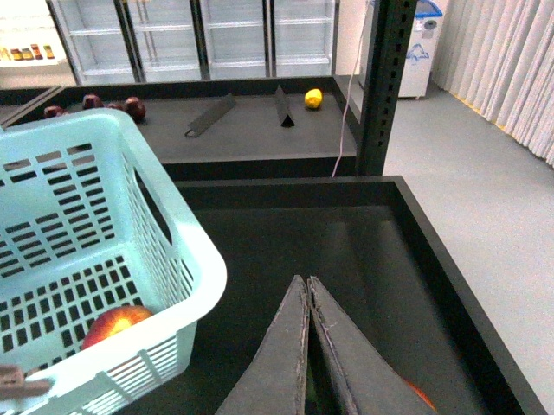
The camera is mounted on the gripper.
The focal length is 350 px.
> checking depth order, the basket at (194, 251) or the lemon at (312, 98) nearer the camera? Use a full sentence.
Measured from the camera, the closer of the basket at (194, 251) and the lemon at (312, 98) is the basket.
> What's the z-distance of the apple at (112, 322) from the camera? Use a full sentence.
The apple at (112, 322) has a depth from the camera of 13.2 inches.
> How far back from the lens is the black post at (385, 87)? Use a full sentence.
From the viewpoint of this photo, the black post at (385, 87) is 27.5 inches away.
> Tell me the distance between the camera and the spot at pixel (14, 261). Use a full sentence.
In this image, the depth of the spot at pixel (14, 261) is roughly 16.7 inches.
